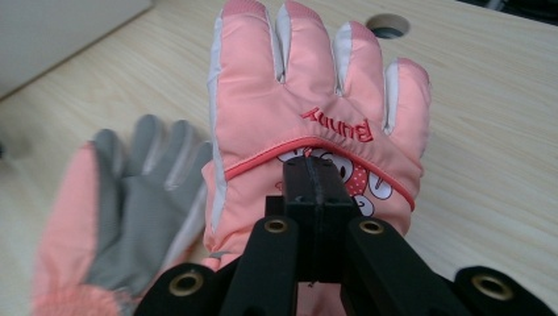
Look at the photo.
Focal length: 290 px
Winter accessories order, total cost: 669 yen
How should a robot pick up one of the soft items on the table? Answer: Pinch a fold of the padded fabric gently and lift it slowly.
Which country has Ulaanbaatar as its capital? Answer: Mongolia
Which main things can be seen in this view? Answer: Two pink gloves, a black gripper, a light wood-look tabletop
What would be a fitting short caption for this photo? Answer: Robot gripper above padded handwear
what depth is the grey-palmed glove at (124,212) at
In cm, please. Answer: 21.9
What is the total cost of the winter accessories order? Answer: 669 yen
